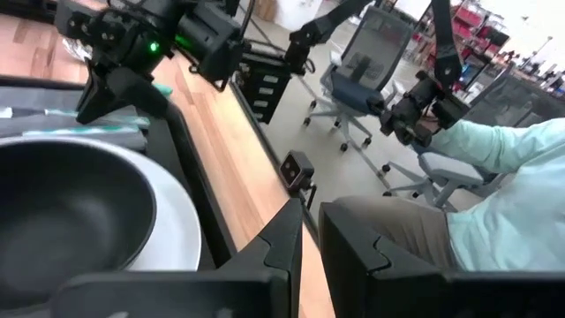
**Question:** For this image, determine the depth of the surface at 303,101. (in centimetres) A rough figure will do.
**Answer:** 307 cm

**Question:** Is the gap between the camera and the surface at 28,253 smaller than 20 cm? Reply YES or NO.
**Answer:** NO

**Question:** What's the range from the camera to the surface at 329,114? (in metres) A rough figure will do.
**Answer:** 2.84 m

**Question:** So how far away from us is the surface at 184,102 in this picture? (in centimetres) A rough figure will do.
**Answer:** 53 cm

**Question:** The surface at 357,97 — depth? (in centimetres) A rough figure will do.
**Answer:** 256 cm

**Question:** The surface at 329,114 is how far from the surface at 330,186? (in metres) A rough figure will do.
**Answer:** 0.96 m

